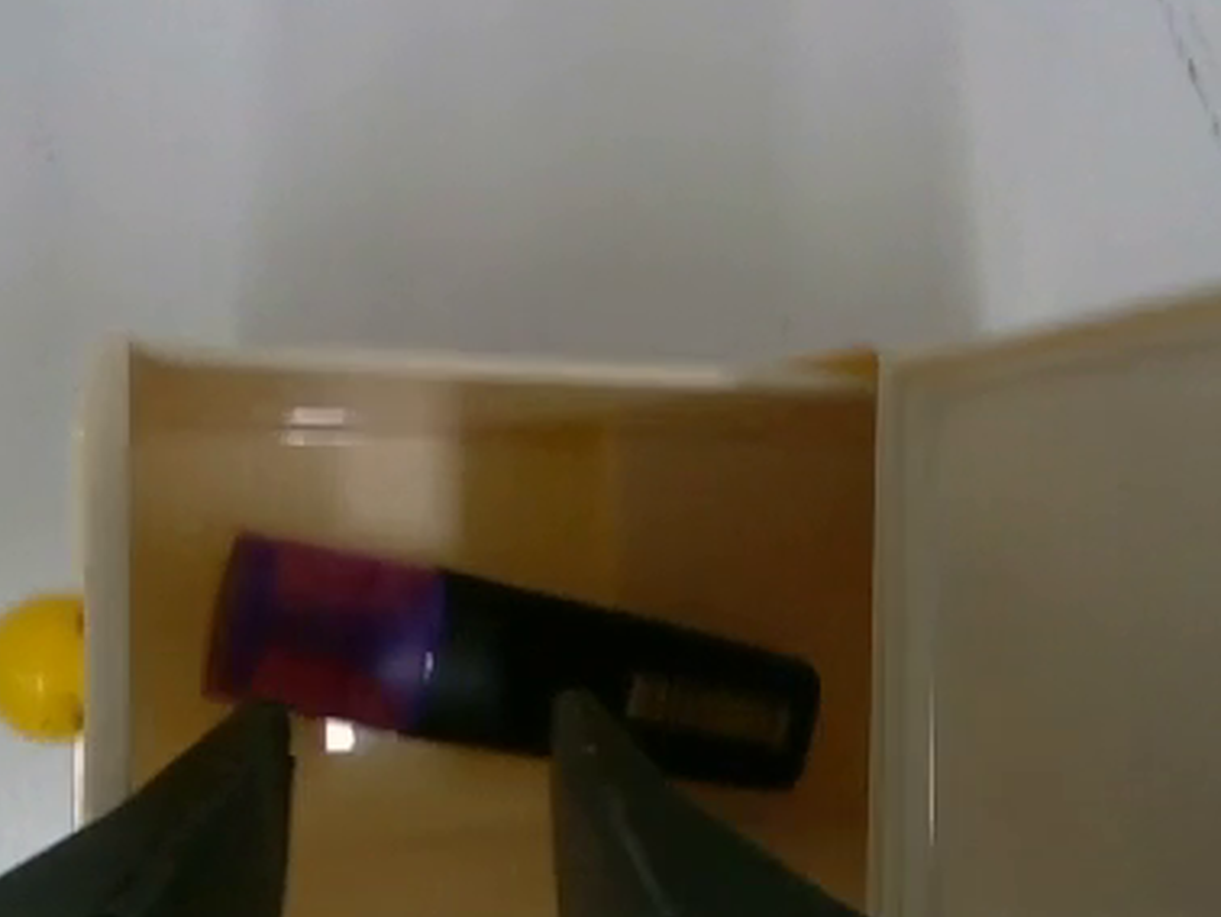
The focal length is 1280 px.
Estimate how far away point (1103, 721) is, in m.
0.12
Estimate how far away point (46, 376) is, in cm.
27.2
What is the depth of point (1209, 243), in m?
0.39
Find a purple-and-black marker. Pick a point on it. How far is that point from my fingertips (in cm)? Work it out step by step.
Where the fingertips would meet: at (420, 723), depth: about 14.9 cm
Purple-and-black marker: at (508, 669), depth: about 20.2 cm
Ahead = object depth - fingertip depth = 20.2 - 14.9 = 5.3 cm
Right of the fingertips: about 1.2 cm
Down from the fingertips: about -0.2 cm
Straight-line distance = sqrt(ahead^2 + right^2 + down^2) = sqrt(5.3^2 + 1.2^2 + (-0.2)^2) = 5.4 cm
